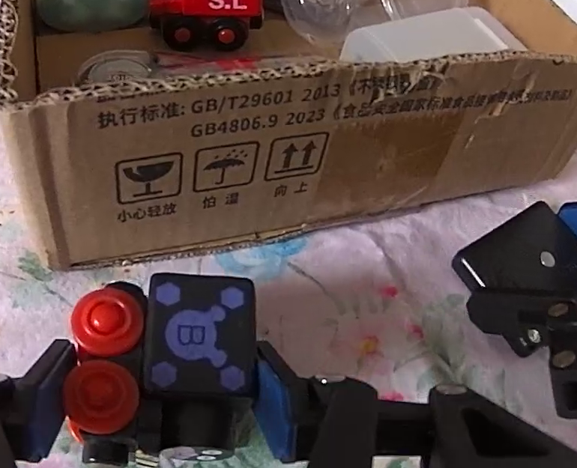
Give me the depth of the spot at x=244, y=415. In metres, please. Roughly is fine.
0.14 metres
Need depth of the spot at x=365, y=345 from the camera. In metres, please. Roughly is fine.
0.19 metres
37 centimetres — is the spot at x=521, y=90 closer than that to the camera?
yep
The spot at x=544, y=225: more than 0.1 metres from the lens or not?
yep
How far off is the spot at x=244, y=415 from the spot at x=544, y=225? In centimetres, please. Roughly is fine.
17 centimetres
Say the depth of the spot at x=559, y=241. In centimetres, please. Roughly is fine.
23 centimetres
